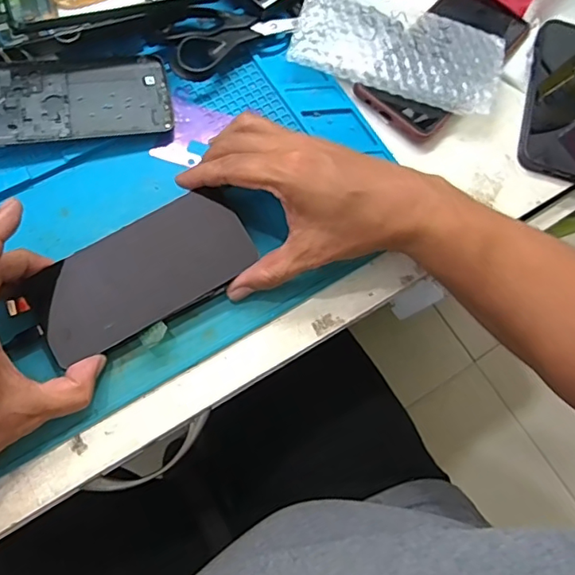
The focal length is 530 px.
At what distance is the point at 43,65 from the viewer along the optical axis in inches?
15.56

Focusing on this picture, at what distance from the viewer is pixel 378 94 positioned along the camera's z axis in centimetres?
44.9

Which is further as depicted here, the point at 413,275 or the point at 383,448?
the point at 383,448

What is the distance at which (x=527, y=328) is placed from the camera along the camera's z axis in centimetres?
38.0

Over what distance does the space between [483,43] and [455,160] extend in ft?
0.341

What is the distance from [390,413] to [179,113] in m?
0.406

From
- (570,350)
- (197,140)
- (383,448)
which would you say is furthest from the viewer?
(383,448)

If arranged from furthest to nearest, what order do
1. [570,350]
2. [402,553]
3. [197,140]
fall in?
[197,140]
[570,350]
[402,553]

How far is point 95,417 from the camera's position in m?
0.353

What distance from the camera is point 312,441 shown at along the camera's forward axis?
605mm

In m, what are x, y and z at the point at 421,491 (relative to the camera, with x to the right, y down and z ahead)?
(0.125, 0.196, 0.546)

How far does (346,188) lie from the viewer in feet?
1.127

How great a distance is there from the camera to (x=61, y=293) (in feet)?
1.367

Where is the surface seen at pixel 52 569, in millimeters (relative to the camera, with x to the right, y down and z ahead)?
(-217, 258, 466)

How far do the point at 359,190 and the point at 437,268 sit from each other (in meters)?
0.082

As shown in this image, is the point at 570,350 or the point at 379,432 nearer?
the point at 570,350

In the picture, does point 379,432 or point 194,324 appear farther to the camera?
point 379,432

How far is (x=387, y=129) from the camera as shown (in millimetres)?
456

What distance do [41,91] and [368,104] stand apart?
269 millimetres

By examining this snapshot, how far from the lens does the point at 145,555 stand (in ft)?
1.620

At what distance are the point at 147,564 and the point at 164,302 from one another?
0.821ft

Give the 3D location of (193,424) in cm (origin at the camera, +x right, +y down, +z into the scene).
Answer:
(-8.1, 11.3, 43.7)

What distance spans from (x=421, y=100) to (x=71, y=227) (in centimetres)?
30.2
